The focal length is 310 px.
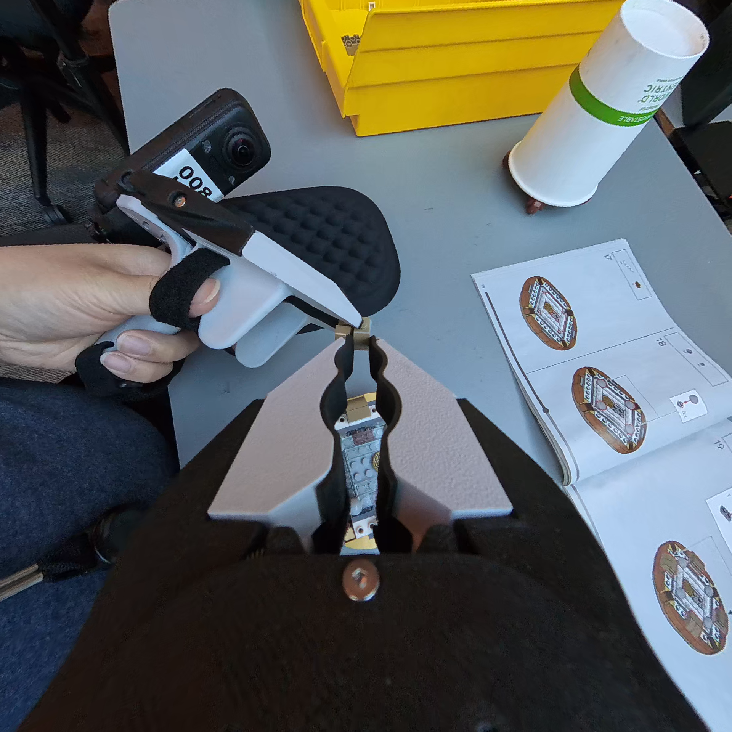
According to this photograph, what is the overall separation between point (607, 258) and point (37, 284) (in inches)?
16.94

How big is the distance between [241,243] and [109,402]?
0.605ft

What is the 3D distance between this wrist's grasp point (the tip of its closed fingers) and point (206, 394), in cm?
14.6

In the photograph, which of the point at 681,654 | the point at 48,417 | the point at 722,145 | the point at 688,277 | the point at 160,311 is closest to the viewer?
the point at 160,311

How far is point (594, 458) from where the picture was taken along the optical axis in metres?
0.235

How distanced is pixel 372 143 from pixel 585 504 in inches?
14.98

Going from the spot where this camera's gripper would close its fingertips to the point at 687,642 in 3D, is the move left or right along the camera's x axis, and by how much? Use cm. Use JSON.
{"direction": "right", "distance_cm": 23.3}

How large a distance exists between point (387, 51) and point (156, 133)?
0.721ft

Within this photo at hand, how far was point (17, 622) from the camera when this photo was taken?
5.24 inches

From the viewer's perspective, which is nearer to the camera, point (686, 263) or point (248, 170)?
point (248, 170)

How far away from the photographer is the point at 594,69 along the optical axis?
0.220m

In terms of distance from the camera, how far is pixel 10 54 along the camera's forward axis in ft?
2.534

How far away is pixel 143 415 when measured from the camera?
0.253 metres

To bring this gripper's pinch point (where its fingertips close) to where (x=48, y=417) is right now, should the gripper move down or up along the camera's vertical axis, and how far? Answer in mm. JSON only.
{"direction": "down", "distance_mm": 45}

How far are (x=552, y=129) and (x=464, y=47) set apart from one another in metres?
0.099

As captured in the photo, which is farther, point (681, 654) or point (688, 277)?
point (688, 277)

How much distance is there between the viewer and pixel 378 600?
48mm

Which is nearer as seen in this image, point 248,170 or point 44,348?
point 44,348

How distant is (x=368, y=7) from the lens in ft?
1.174

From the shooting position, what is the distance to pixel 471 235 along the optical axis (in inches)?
11.71

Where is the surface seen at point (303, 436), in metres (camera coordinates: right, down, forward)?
(-0.017, 0.019, 0.082)

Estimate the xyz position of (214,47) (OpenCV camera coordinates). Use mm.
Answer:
(-161, -337, 325)

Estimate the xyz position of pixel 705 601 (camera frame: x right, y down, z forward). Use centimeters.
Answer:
(25.4, 17.6, 22.9)

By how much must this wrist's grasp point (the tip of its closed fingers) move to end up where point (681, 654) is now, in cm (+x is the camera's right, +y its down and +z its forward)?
(22.6, 21.8, 6.5)

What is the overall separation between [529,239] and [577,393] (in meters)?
0.156

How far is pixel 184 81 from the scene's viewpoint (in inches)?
12.10

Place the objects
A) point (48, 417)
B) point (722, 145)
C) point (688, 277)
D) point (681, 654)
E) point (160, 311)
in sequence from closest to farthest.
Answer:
point (160, 311), point (48, 417), point (681, 654), point (688, 277), point (722, 145)
